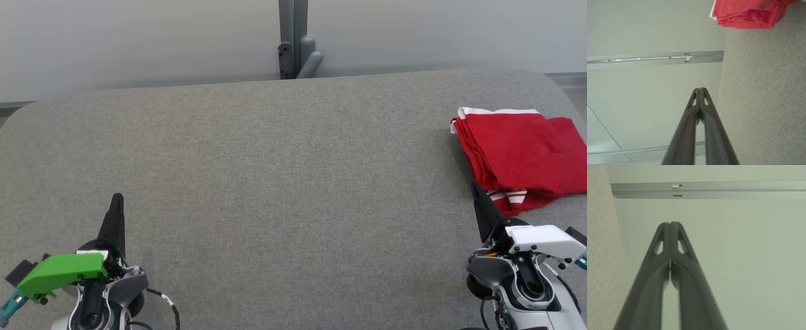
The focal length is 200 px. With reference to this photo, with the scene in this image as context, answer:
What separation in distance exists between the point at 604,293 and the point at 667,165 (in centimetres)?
45.6

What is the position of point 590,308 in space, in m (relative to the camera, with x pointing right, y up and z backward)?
(-0.147, -0.085, -0.273)

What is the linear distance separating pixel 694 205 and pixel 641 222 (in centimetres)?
21.6

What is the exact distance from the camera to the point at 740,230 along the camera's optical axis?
2.667 feet

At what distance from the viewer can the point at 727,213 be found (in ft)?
2.498

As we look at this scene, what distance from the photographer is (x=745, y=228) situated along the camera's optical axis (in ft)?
2.647

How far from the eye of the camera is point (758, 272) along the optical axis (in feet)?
3.143

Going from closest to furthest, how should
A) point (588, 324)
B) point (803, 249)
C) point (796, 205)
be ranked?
point (588, 324), point (796, 205), point (803, 249)

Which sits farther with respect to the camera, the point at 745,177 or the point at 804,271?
the point at 804,271

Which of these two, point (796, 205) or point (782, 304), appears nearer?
point (796, 205)

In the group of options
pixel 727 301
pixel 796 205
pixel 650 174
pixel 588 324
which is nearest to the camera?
pixel 588 324

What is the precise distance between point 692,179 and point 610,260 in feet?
1.390

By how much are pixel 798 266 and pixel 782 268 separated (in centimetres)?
6.1

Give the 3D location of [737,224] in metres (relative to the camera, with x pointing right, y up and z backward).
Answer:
(0.152, 0.087, -0.795)

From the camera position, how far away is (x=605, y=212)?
321 millimetres

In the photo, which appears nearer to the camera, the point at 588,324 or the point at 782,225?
the point at 588,324

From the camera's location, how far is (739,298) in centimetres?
105.8

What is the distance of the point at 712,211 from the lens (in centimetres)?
75.3

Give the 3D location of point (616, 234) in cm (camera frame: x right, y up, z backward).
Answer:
(-15.9, 2.5, -38.4)

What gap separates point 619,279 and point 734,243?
54.1cm

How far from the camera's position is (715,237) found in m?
0.827

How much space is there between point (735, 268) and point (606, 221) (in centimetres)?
70.0

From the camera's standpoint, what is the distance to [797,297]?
3.505 ft
